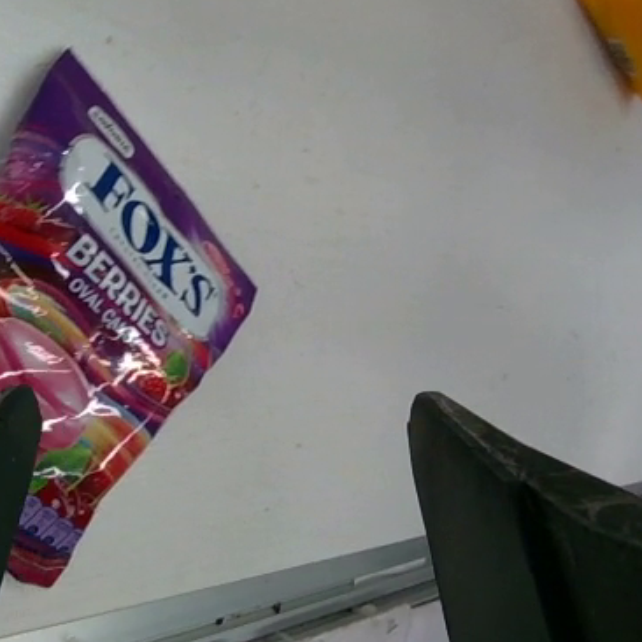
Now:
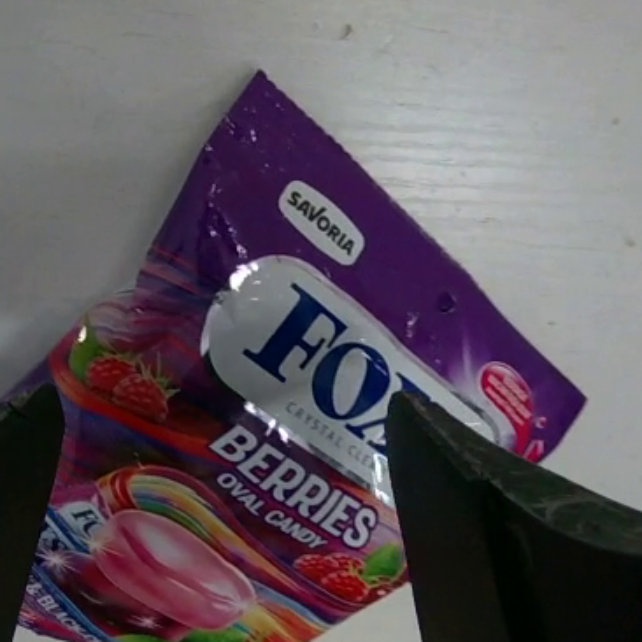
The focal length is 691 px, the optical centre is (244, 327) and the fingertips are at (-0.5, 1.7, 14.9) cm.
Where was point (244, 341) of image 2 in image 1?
[84, 179]
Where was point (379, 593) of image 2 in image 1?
[176, 396]
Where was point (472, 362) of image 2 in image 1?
[198, 236]
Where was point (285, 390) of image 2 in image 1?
[107, 218]
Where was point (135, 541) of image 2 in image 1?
[9, 349]
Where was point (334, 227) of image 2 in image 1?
[118, 135]
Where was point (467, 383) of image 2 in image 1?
[198, 247]
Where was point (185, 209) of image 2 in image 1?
[39, 105]
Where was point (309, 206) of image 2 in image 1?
[104, 120]
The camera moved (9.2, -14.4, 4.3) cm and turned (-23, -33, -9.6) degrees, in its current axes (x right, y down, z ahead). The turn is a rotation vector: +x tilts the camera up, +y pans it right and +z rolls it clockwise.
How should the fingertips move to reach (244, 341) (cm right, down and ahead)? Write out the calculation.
Match in image 1: (84, 179)
Lens distortion: small
With the camera's turn undone = (84, 179) rotated by (23, 33, 9.6) degrees = (574, -178)
Shift in y = -178 − 341 = -519 px
Pixels from centre = -178 − 327 = -505 px
Depth = (focal length × move down − pixels from centre × move ahead) / shift = (691 × (-14.4) − (-505) × 4.3) / (-519) = (-9950.4 − (-2171.5)) / (-519) = -7778.9 / (-519) = 15.0 cm
Right of the camera = (x − centre x) × depth / focal length = (244 − 244) × 15.0 / 691 = 0.0 cm
Down from the camera = (y − centre y) × depth / focal length = (341 − 327) × 15.0 / 691 = 0.3 cm
Offset = (right, down, depth) − fingertips = (0.0, 0.3, 15.0) − (-0.5, 1.7, 14.9) = (0.5, -1.4, 0.1) cm
Between the fingers? maybe
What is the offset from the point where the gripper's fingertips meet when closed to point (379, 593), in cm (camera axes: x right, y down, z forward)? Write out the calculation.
Match in image 1: (176, 396)
Lens distortion: small
With the camera's turn undone = (176, 396) rotated by (23, 33, 9.6) degrees = (627, 120)
Shift in y = 120 − 593 = -473 px
Pixels from centre = 120 − 327 = -207 px
Depth = (focal length × move down − pixels from centre × move ahead) / shift = (691 × (-14.4) − (-207) × 4.3) / (-473) = (-9950.4 − (-890.1)) / (-473) = -9060.3 / (-473) = 19.2 cm
Right of the camera = (x − centre x) × depth / focal length = (379 − 244) × 19.2 / 691 = 3.8 cm
Down from the camera = (y − centre y) × depth / focal length = (593 − 327) × 19.2 / 691 = 7.4 cm
Offset = (right, down, depth) − fingertips = (3.8, 7.4, 19.2) − (-0.5, 1.7, 14.9) = (4.3, 5.7, 4.3) cm
Between the fingers? no
